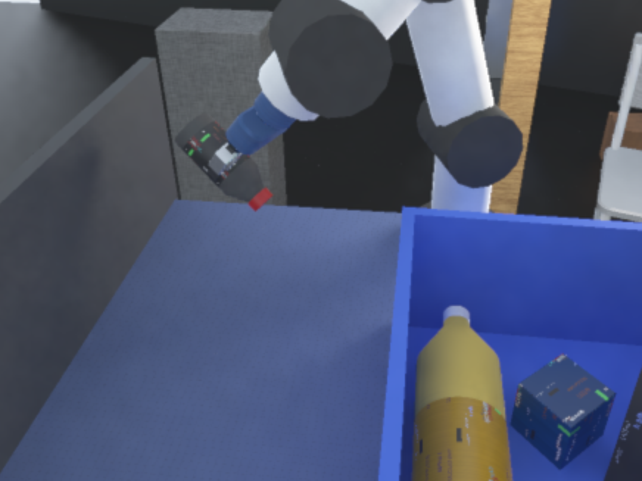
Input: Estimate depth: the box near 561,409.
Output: Its depth is about 0.607 m.
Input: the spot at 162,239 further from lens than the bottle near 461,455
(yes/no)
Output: Yes.
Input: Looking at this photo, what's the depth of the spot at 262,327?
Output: Roughly 0.806 m.
